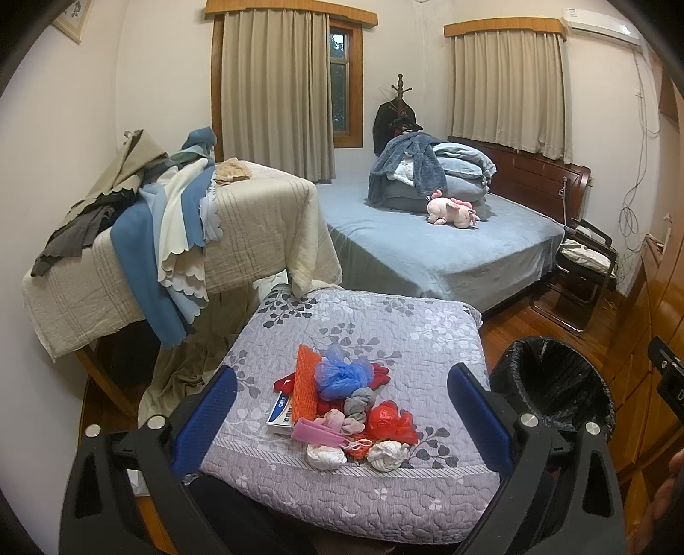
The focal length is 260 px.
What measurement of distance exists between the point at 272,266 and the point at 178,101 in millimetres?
2273

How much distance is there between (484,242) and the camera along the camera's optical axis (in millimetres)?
1193

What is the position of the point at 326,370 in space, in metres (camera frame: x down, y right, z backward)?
(0.127, -0.025, -0.408)

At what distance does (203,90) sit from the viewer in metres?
1.636

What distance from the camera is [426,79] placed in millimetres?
2340

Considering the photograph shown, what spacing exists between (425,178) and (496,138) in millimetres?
1499

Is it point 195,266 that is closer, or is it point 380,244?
point 195,266

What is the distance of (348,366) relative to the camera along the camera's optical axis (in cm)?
44.7

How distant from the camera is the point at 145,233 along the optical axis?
0.490 meters

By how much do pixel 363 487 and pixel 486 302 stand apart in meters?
1.156

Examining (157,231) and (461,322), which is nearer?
(157,231)

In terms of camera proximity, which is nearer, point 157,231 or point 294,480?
point 294,480

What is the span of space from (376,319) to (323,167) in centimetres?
240.8

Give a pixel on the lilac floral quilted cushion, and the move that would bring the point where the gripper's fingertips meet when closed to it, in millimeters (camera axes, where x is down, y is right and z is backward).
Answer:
(364, 315), offset (28, 56, -541)

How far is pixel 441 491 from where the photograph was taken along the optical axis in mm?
296

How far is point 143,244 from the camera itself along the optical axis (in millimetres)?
491

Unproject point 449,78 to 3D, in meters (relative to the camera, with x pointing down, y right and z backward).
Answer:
(-2.523, 1.271, -2.132)

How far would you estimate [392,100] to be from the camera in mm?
2437

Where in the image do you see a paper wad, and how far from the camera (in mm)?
[325, 456], 326 mm
